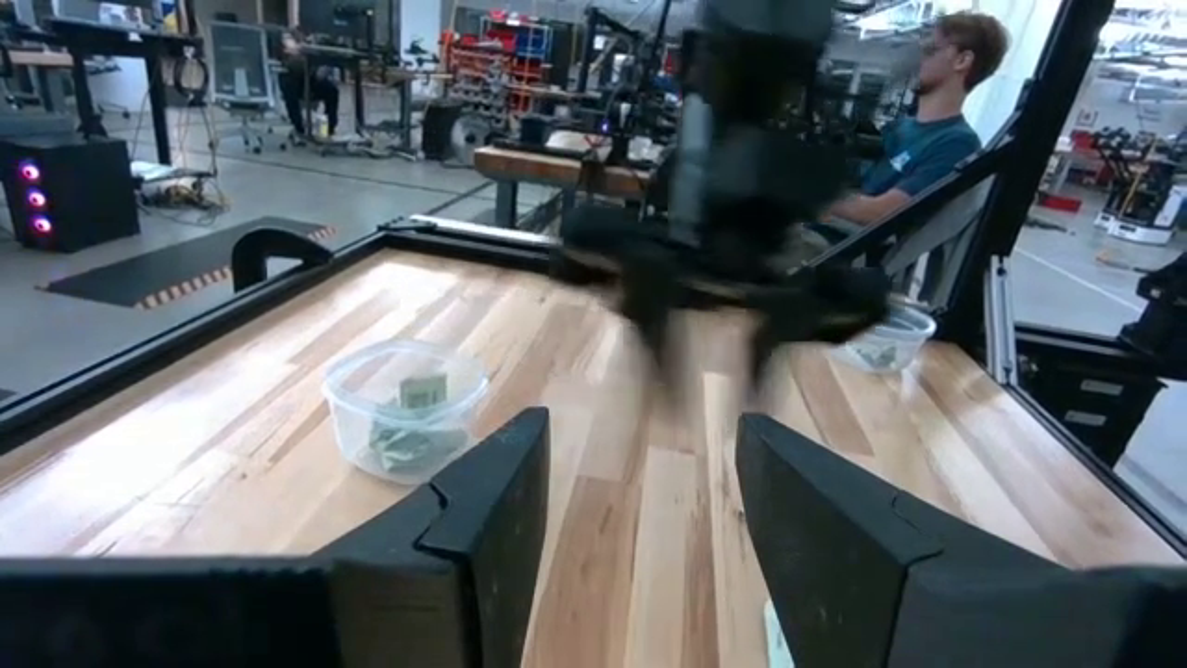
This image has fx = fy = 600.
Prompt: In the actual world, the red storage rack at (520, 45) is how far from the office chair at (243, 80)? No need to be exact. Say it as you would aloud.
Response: two thousand two hundred fifty-two millimetres

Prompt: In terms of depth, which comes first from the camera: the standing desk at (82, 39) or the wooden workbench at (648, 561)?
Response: the wooden workbench

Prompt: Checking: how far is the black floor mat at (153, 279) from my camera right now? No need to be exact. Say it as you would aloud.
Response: two thousand six hundred ninety-nine millimetres

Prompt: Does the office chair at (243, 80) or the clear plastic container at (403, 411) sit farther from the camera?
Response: the office chair

